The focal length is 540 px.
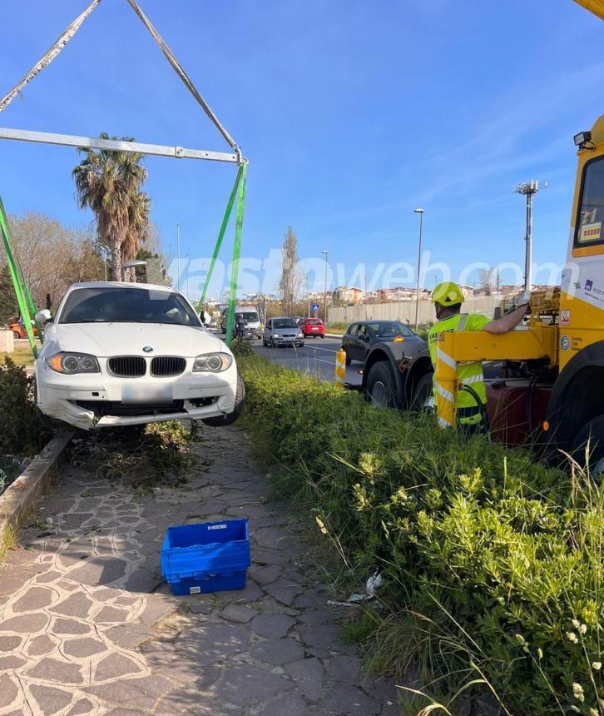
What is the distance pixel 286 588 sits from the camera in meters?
3.18

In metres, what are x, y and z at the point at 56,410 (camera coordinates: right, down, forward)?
(-2.06, 0.44, 4.51)

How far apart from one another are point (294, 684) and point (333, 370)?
1503cm

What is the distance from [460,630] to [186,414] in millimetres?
3292

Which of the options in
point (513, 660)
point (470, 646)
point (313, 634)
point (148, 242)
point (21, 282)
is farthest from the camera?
point (148, 242)

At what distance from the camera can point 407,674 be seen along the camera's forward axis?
230 centimetres

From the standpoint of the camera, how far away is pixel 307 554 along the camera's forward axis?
11.6 feet

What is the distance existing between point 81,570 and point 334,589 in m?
1.63

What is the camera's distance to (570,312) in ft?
11.7

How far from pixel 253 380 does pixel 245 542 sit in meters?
4.30

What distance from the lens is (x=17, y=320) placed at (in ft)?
98.4

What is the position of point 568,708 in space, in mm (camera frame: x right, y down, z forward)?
(770, 1013, 1552)

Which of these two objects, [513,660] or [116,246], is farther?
[116,246]

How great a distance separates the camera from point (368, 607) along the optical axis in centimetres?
265

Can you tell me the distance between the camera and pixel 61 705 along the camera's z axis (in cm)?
219

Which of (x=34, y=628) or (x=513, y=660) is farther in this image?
(x=34, y=628)

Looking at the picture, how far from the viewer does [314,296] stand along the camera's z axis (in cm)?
7875

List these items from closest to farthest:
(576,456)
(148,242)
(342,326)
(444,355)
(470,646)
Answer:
(470,646) < (576,456) < (444,355) < (148,242) < (342,326)

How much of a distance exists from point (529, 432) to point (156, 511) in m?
3.02

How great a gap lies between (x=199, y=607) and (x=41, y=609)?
86 centimetres

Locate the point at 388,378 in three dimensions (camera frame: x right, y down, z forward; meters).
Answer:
(1.08, 0.26, 6.72)

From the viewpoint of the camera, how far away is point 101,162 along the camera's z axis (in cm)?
2434

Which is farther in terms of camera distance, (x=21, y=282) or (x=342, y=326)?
(x=342, y=326)
